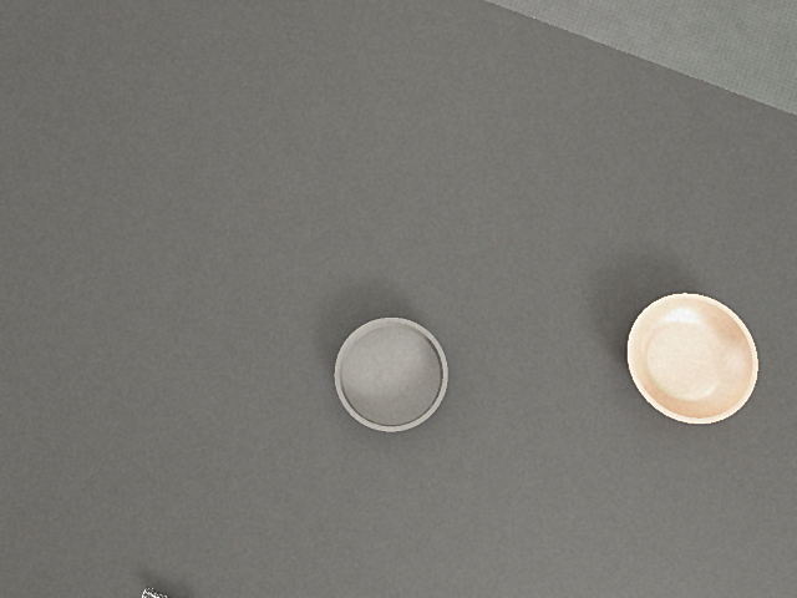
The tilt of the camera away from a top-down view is 12°.
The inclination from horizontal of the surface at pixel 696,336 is 3°.
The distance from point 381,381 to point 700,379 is 8 inches.
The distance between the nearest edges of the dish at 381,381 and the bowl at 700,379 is 4 inches.
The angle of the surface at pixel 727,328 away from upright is 36°.
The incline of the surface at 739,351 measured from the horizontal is 53°.
